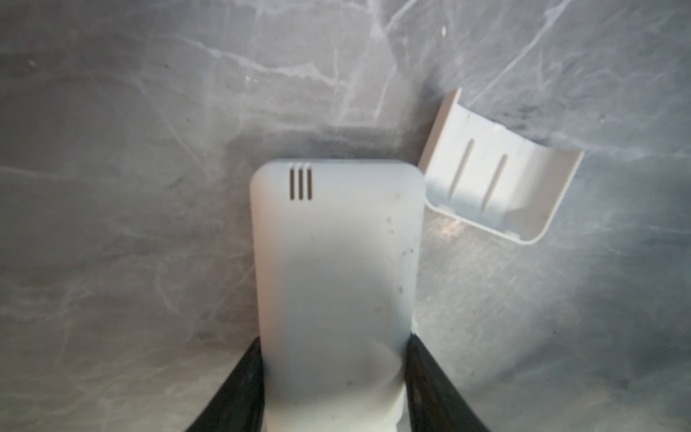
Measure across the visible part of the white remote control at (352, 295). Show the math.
Real span ≈ 5.2 cm
Edges: (257, 295), (414, 295)
Span in pixels = 414 - 257 = 157 px
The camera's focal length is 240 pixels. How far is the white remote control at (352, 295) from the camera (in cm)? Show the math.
Distance = focal length · real span / span in pixels = 240 · 5.2 / 157 = 7.9 cm
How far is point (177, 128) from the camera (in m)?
0.079
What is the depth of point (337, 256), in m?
0.073
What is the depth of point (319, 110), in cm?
8.4
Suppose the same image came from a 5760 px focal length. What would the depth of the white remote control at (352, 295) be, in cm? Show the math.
Distance = focal length · real span / span in pixels = 5760 · 5.2 / 157 = 190.8 cm
